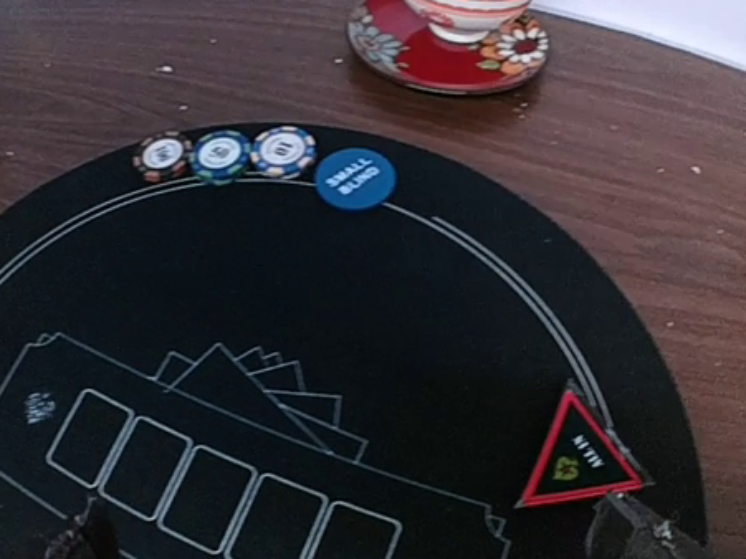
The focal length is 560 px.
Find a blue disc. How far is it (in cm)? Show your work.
Location: (354, 179)
Edge pixels: (316, 179), (396, 179)
Size in pixels = 396 - 316 = 80 px
True size: about 4.8 cm
Depth = focal length * true size / size in pixels = 560 * 4.8 / 80 = 33.6 cm
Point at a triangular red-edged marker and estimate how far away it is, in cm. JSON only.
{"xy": [583, 465], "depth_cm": 23.7}
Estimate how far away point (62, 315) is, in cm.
29.4
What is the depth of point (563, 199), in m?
0.336
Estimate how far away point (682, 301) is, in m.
0.292
